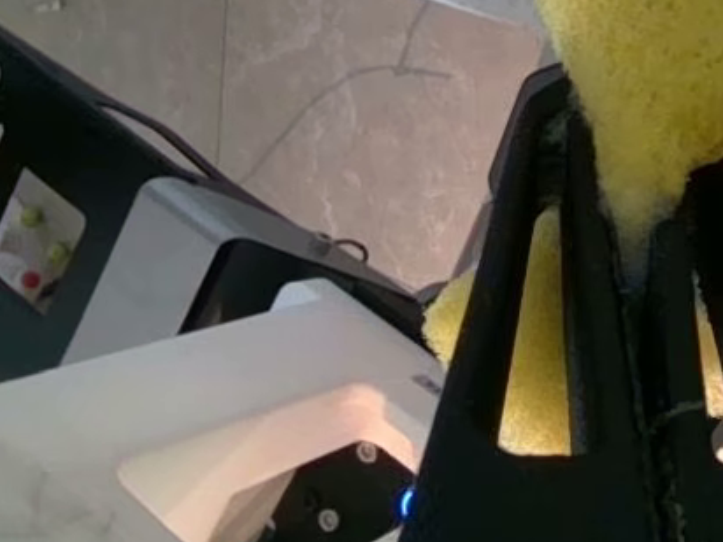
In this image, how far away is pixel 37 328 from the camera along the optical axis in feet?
1.903

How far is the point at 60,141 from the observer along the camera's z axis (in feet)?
1.874

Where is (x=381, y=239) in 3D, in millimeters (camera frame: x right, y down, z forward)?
(34, -47, 1645)

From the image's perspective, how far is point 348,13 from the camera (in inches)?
61.37

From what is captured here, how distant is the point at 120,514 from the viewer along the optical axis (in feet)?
1.020

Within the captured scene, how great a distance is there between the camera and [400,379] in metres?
0.461

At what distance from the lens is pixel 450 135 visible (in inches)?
59.59

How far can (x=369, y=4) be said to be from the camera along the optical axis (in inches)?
60.10

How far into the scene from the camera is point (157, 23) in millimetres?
1799

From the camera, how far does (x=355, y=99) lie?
63.08 inches
